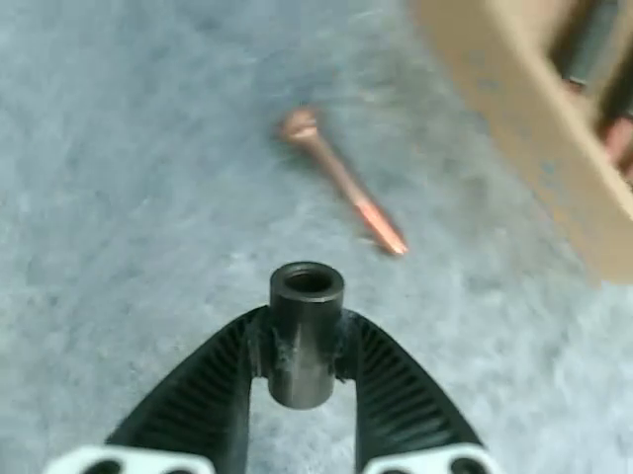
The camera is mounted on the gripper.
Can you tell how far pixel x=139, y=149 is from the camera (cm)? Answer in a sentence.
Answer:
I'd say 18 cm.
what depth is pixel x=406, y=260 at
Give it in cm. Answer in a sentence.
Answer:
I'd say 19 cm.
What's the z-distance of pixel x=600, y=251 from the camera (cm)? Tell me briefly.
Answer:
Maybe 18 cm.
